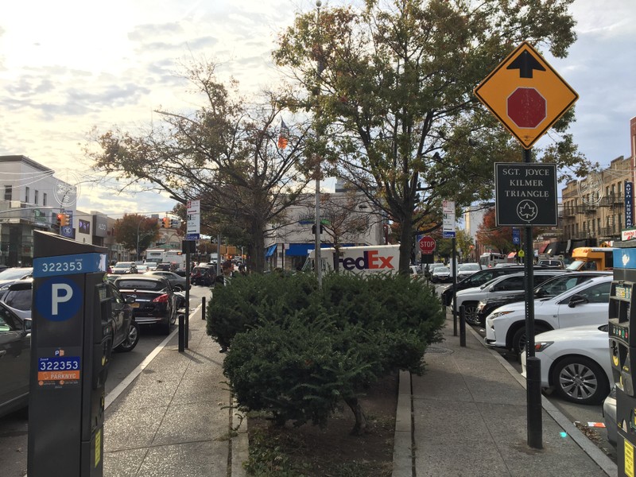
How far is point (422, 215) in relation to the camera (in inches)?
659

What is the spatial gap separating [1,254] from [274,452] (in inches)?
2039

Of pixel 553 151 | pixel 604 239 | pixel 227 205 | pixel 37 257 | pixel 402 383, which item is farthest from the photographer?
pixel 604 239

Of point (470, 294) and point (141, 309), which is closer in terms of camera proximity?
point (141, 309)

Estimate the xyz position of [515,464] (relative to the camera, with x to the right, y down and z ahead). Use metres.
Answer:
(1.83, 2.10, 4.84)

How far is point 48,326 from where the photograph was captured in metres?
3.54

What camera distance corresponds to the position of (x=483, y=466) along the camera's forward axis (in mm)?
4797

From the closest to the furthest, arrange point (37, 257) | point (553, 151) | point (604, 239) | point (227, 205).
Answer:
point (37, 257)
point (553, 151)
point (227, 205)
point (604, 239)

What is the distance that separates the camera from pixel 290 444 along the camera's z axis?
5.11 meters

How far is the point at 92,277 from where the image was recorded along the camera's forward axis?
11.8ft

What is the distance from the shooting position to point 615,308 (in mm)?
3631

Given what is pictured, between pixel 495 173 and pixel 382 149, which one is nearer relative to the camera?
pixel 495 173

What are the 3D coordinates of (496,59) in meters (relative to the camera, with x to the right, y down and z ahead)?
(4.49, -4.51, 13.14)

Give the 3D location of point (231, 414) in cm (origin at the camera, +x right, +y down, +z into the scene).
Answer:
(-103, 211, 625)

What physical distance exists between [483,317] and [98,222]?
237 ft

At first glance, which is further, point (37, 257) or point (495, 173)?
point (495, 173)

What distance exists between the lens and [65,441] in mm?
3555

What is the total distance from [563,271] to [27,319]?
13.2 metres

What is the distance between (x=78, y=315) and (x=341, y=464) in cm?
266

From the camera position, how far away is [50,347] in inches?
139

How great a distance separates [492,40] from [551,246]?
4924cm

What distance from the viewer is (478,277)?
19344mm

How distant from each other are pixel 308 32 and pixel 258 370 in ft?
41.0
